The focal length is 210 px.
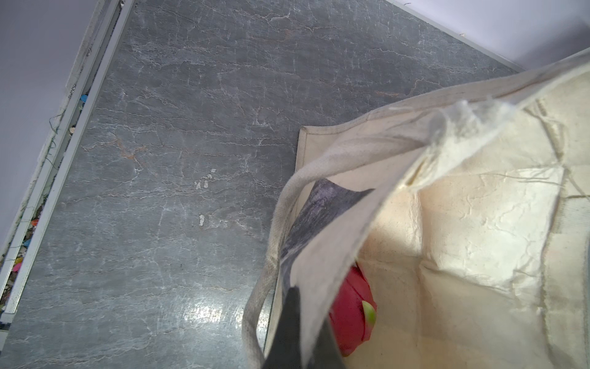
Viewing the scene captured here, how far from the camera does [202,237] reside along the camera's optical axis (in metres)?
0.292

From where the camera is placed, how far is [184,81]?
309mm

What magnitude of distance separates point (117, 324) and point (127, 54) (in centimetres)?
33.8

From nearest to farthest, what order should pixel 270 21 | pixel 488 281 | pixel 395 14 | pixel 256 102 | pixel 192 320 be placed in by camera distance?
pixel 488 281 < pixel 192 320 < pixel 256 102 < pixel 270 21 < pixel 395 14

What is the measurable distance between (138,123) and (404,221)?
0.405 metres

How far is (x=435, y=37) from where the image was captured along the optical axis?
45.0 cm

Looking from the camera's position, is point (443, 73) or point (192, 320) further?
point (443, 73)

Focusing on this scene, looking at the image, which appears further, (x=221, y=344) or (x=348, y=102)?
(x=348, y=102)

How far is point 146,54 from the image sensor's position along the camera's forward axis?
301 millimetres

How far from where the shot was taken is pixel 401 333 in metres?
0.277

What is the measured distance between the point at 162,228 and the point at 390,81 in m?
0.454

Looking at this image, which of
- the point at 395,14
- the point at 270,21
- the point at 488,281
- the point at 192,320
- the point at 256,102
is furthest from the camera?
the point at 395,14

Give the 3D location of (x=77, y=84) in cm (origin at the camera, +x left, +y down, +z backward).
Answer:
(30.2, -12.3, -28.1)

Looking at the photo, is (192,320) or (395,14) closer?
(192,320)

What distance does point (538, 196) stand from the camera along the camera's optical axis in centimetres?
19.6

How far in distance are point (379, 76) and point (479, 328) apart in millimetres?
382

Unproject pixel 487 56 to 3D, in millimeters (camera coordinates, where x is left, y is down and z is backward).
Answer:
(-443, -275, -485)

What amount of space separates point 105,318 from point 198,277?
0.363 ft

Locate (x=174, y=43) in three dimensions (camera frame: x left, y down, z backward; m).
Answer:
(0.188, -0.194, -0.312)

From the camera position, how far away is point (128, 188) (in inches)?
10.91

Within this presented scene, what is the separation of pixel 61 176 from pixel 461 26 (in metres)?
0.772

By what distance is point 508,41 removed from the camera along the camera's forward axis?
484mm

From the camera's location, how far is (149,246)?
27.5cm
